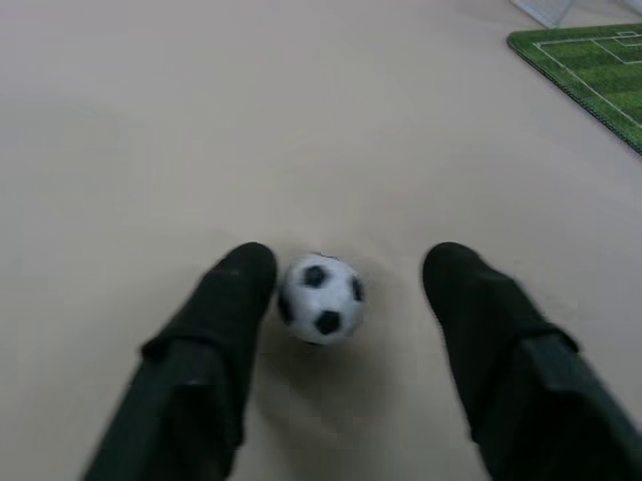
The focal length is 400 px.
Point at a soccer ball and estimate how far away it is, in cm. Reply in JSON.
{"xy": [321, 299], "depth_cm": 9.1}
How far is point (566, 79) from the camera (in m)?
0.204
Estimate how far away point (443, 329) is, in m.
0.097
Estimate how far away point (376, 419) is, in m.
0.091
